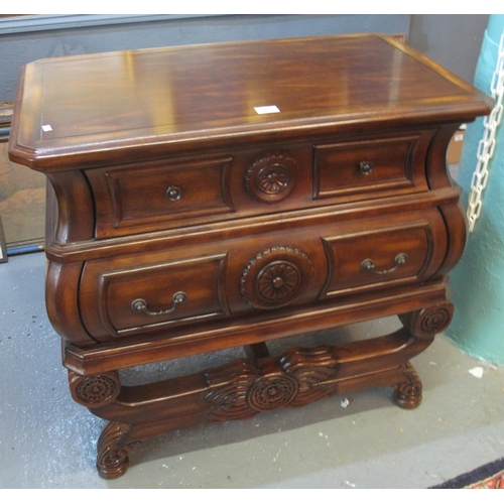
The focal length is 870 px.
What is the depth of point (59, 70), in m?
1.842
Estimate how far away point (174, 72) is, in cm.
181.2
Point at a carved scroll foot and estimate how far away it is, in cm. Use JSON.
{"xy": [114, 451], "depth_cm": 189.1}
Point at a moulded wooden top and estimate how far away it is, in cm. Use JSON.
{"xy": [224, 95], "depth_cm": 169.3}
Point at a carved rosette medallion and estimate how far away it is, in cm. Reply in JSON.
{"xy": [275, 277], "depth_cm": 169.3}
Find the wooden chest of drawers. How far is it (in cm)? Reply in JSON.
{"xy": [243, 220], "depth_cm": 165.4}
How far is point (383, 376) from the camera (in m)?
2.019
